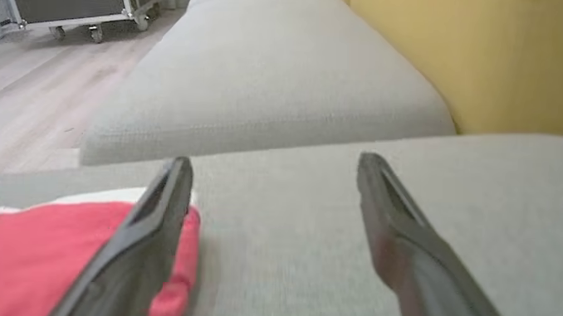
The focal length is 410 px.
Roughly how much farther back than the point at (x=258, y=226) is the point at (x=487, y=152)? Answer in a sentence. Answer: Depth-wise, the point at (x=487, y=152) exceeds the point at (x=258, y=226) by 10.9 cm.
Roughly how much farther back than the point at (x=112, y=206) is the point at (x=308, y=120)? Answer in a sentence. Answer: Depth-wise, the point at (x=308, y=120) exceeds the point at (x=112, y=206) by 30.9 cm.
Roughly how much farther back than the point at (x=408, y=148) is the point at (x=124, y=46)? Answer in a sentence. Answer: Depth-wise, the point at (x=124, y=46) exceeds the point at (x=408, y=148) by 192.3 cm.
